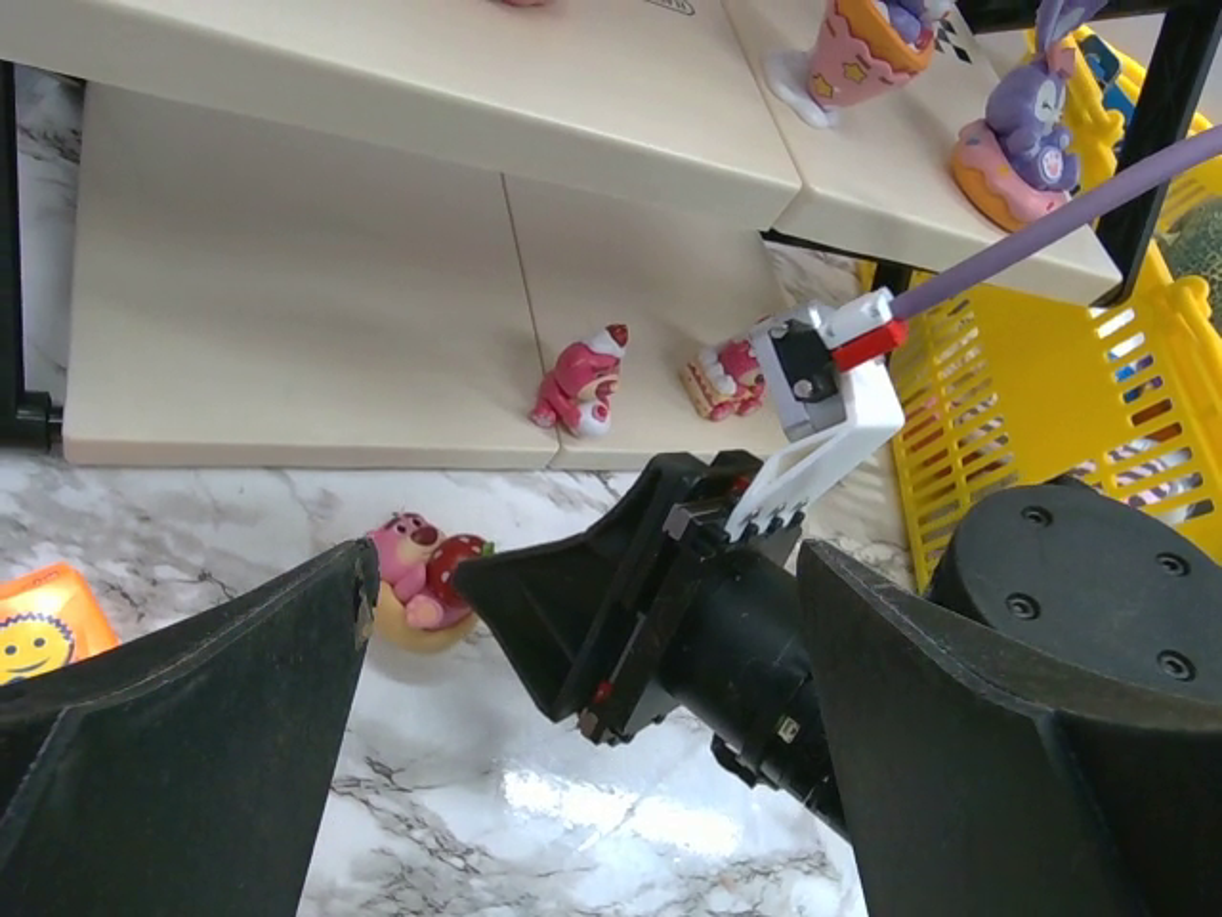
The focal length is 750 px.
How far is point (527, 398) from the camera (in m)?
0.426
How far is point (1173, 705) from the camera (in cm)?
7.0
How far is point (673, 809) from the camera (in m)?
0.390
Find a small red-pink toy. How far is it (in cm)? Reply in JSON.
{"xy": [579, 386], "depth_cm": 39.4}
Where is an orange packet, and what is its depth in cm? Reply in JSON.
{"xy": [52, 621], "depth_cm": 29.3}
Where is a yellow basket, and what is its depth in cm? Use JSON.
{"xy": [1024, 390], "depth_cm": 49.5}
